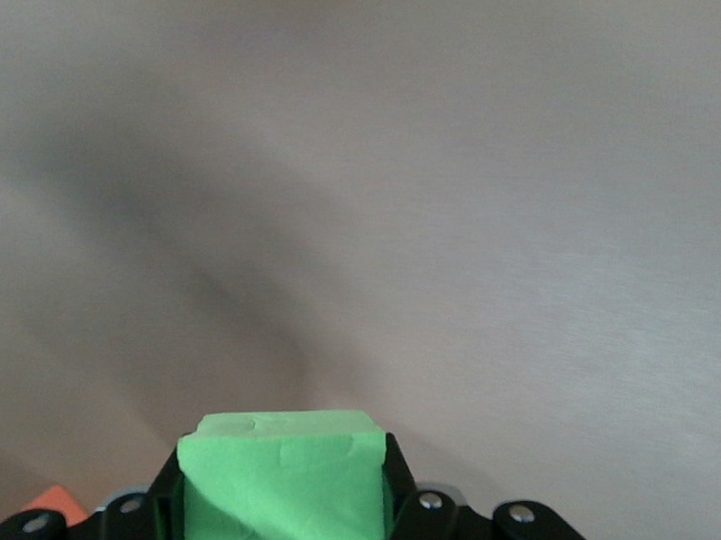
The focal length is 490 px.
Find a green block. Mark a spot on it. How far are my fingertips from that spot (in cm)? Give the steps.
Where the fingertips would meet: pixel (290, 453), depth: about 16.4 cm
Green block: pixel (284, 487), depth: about 12.7 cm
Ahead = object depth - fingertip depth = 12.7 - 16.4 = -3.7 cm
Right of the fingertips: about 0.1 cm
Down from the fingertips: about -0.5 cm
Straight-line distance = sqrt(ahead^2 + right^2 + down^2) = sqrt((-3.7)^2 + 0.1^2 + (-0.5)^2) = 3.7 cm
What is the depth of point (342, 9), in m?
0.226
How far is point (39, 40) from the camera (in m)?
0.249
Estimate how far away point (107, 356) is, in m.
0.253
